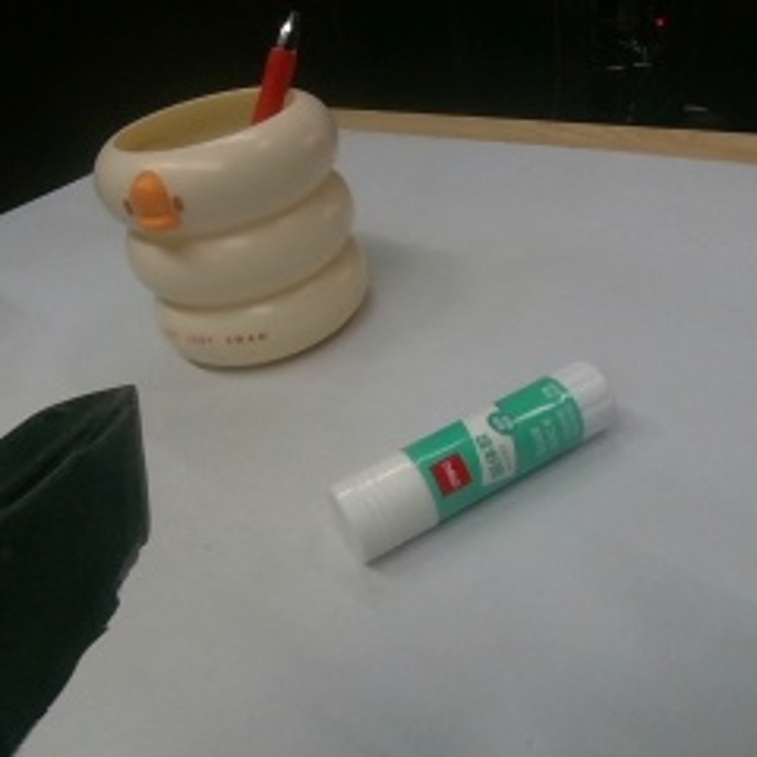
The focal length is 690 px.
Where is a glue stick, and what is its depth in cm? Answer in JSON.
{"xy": [449, 468], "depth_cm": 20.6}
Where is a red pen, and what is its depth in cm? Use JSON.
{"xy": [279, 70], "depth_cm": 29.0}
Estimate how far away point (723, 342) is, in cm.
26.2
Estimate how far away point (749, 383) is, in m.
0.241
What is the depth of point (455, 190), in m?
0.425
